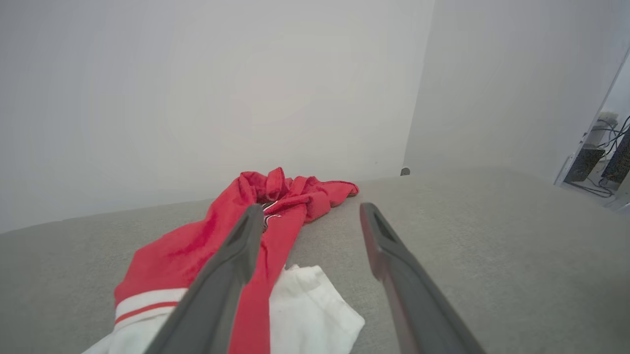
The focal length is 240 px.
point column 447, row 268 observed depth:
0.23 metres
distance camera to point column 355, row 319:
0.20 metres
point column 432, row 110 depth:
0.76 metres
further back: point column 304, row 274 or point column 471, row 69:
point column 471, row 69
